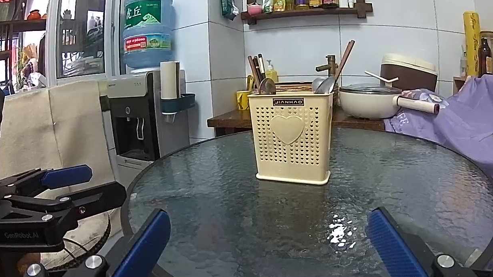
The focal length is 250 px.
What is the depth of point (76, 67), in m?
0.98
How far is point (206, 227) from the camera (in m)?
0.31
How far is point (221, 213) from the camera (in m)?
0.34
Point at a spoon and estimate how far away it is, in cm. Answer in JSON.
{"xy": [328, 85], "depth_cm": 40.8}
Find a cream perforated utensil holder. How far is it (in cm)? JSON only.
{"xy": [292, 123], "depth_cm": 40.7}
